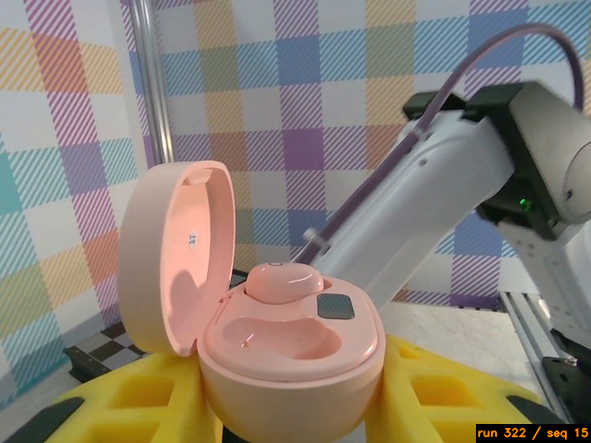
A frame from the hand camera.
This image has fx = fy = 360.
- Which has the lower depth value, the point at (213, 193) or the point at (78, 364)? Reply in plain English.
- Between the point at (78, 364) and the point at (213, 193), the nearer to the camera turns out to be the point at (213, 193).
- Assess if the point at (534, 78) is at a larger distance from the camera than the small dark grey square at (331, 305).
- yes
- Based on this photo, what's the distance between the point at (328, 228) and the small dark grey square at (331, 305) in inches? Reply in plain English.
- Straight-line distance, the point at (328, 228) to the small dark grey square at (331, 305): 5.6in.
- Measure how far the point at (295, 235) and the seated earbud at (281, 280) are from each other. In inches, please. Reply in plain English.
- Taking depth into account, the point at (295, 235) and the seated earbud at (281, 280) are 29.5in apart.
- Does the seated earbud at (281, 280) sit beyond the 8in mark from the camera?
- no
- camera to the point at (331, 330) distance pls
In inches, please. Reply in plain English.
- From the lens, the point at (331, 330) is about 2.8in away.
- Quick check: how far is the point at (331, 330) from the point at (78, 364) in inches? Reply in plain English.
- distance from the point at (331, 330) to the point at (78, 364) is roughly 23.3in
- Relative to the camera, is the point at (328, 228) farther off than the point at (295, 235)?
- no
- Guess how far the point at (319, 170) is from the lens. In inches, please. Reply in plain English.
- The distance from the camera to the point at (319, 170) is 30.5in.
